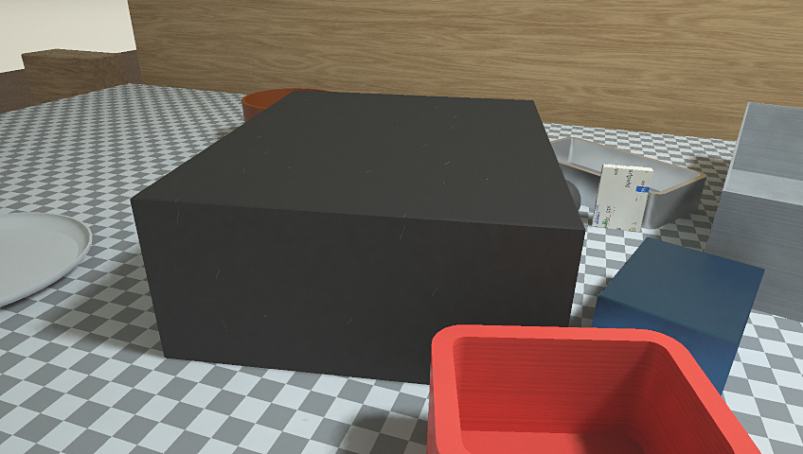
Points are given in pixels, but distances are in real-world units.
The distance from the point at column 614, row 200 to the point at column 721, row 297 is 166mm.
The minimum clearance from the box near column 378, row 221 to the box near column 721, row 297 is 23mm.
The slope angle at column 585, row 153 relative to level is 90°.
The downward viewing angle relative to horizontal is 26°.
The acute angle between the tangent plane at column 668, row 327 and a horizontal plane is 90°.
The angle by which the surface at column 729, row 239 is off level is 90°.
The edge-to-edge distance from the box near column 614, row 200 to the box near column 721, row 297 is 90mm.
